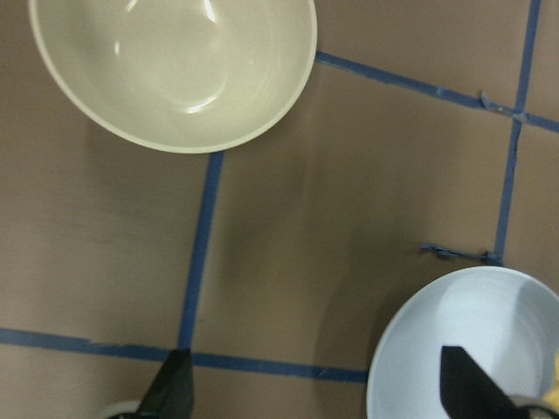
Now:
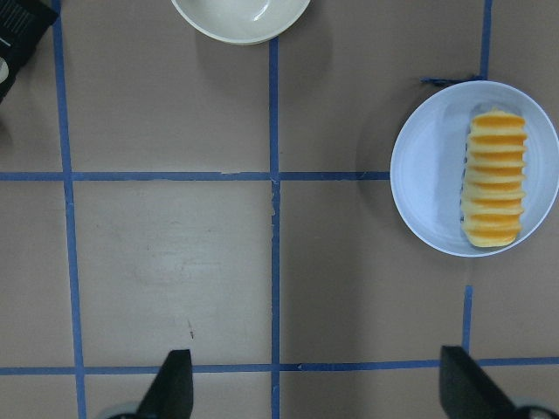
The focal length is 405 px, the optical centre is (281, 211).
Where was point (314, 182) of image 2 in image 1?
[244, 374]
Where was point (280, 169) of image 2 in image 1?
[194, 349]
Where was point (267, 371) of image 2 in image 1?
out of view
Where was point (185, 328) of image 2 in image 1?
out of view
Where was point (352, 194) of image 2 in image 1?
[301, 400]
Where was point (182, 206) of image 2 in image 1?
[4, 391]
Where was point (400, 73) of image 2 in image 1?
[394, 230]
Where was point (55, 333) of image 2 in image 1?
out of view
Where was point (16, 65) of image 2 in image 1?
out of view
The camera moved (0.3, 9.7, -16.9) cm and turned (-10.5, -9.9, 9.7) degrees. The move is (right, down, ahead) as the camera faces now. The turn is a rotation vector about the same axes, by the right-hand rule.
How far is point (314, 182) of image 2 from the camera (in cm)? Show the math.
Same point in image 1: (244, 374)
Lens distortion: small
With the camera's turn undone = (244, 374) rotated by (10.5, 9.9, -9.7) degrees = (335, 291)
Parallax in y = 291 - 182 = 109 px
Pixels from centre = 291 - 211 = 80 px
Depth = (focal length × move down - pixels from centre × move ahead) / parallax = (405 × 9.7 - 80 × (-16.9)) / 109 = (3928.5 - (-1352)) / 109 = 5280.5 / 109 = 48.4 cm
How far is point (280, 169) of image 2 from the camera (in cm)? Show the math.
Same point in image 1: (194, 349)
Lens distortion: small
With the camera's turn undone = (194, 349) rotated by (10.5, 9.9, -9.7) degrees = (284, 275)
Parallax in y = 275 - 169 = 106 px
Pixels from centre = 275 - 211 = 64 px
Depth = (focal length × move down - pixels from centre × move ahead) / parallax = (405 × 9.7 - 64 × (-16.9)) / 106 = (3928.5 - (-1081.6)) / 106 = 5010.1 / 106 = 47.3 cm
